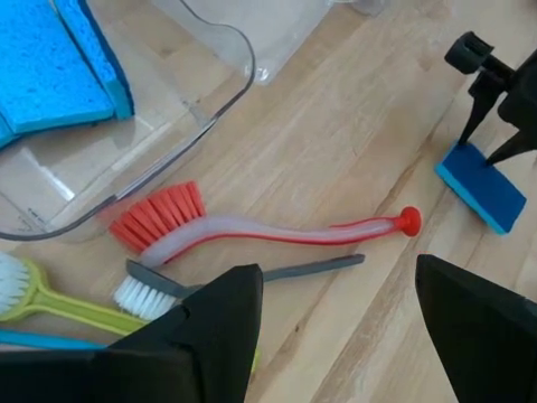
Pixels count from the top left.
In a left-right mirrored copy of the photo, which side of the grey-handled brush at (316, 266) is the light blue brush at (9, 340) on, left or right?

right

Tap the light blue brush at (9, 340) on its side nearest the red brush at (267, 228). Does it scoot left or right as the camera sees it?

left

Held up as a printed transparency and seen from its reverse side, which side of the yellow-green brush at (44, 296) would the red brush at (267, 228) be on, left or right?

left

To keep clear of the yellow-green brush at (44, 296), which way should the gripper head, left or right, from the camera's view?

right

